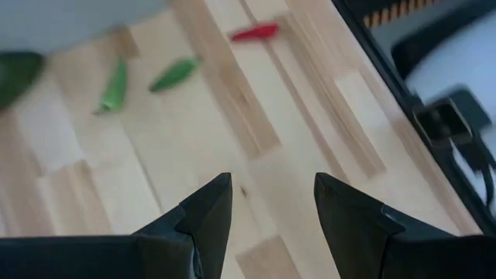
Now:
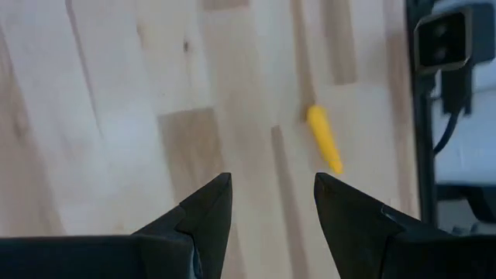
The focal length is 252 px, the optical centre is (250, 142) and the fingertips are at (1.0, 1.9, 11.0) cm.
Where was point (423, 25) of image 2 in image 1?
[418, 114]
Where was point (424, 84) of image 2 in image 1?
[445, 155]
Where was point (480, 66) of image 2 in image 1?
[485, 133]
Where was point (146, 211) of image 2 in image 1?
out of view
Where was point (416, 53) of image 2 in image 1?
[424, 133]
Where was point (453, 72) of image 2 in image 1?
[467, 145]
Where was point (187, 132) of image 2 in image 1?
[264, 263]
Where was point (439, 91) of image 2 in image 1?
[463, 161]
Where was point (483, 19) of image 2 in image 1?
[465, 101]
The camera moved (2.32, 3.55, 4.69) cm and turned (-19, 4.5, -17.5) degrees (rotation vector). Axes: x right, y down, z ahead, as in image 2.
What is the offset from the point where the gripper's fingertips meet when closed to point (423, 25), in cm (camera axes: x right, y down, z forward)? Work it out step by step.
In image 1: (418, 114)
Lens distortion: small
Corrected for the turn = (418, 114) rotated by (19, -4.5, 17.5) degrees = (413, 80)
Parallax in y = 80 − 25 = 55 px
Pixels from centre = 80 − 142 = -62 px
Depth = (focal length × move down − pixels from centre × move ahead) ÷ parallax = (252 × 3.55 − (-62) × 4.69) ÷ 55 = (894.6 − (-290.78)) ÷ 55 = 1185.38 ÷ 55 = 21.6 cm
Right of the camera ≈ 15.1 cm
Down from the camera ≈ -10.2 cm
Offset = (right, down, depth) − fingertips = (15.1, -10.2, 21.6) − (1.0, 1.9, 11.0) = (14.1, -12.1, 10.6) cm
Between the fingers? no
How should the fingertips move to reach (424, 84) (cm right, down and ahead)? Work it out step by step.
In image 1: (445, 155)
Lens distortion: small
Corrected for the turn = (445, 155) rotated by (19, -4.5, 17.5) degrees = (416, 126)
Parallax in y = 126 − 84 = 42 px
Pixels from centre = 126 − 142 = -16 px
Depth = (focal length × move down − pixels from centre × move ahead) ÷ parallax = (252 × 3.55 − (-16) × 4.69) ÷ 42 = (894.6 − (-75.04)) ÷ 42 = 969.64 ÷ 42 = 23.1 cm
Right of the camera ≈ 16.2 cm
Down from the camera ≈ -5.3 cm
Offset = (right, down, depth) − fingertips = (16.2, -5.3, 23.1) − (1.0, 1.9, 11.0) = (15.2, -7.2, 12.1) cm
Between the fingers? no
